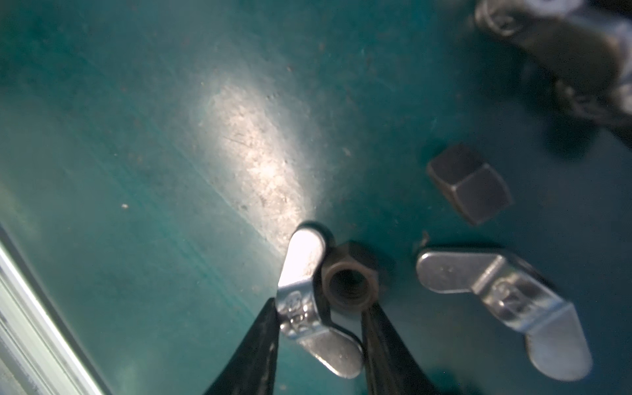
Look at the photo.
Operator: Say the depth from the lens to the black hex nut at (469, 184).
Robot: ~5.9 centimeters.
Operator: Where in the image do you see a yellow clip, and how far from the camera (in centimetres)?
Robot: Yellow clip not visible.
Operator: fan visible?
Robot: No.
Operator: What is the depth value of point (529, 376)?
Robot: ~8.8 centimeters.
